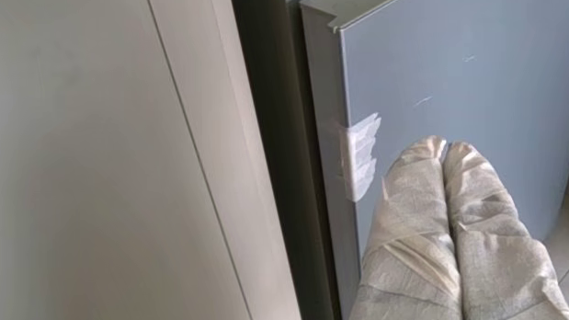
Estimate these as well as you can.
From the viewpoint of this photo, pixel column 73, row 131 is 42.9 centimeters away.
The distance between the lens and pixel column 180, row 207 is 53.1 centimeters.
As for pixel column 108, row 237 and pixel column 15, row 180, the farther away is pixel column 108, row 237.
Weighing pixel column 142, row 259 against pixel column 62, row 102 for camera distance, the nearer is pixel column 62, row 102.
The estimated depth of pixel column 393, row 143 from the camera is 58.4 centimeters.
